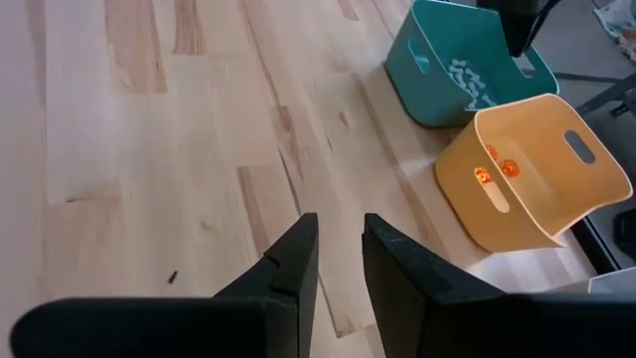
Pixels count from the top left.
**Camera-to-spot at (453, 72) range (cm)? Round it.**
~47 centimetres

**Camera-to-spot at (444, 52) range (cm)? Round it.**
~47 centimetres

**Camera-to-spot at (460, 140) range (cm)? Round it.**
~32 centimetres

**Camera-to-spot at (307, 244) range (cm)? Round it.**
~8 centimetres

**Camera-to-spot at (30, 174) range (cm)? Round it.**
~22 centimetres

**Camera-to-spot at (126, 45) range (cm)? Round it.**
~29 centimetres

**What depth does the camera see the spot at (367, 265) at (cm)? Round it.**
~10 centimetres

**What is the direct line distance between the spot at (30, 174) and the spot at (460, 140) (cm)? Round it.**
~36 centimetres

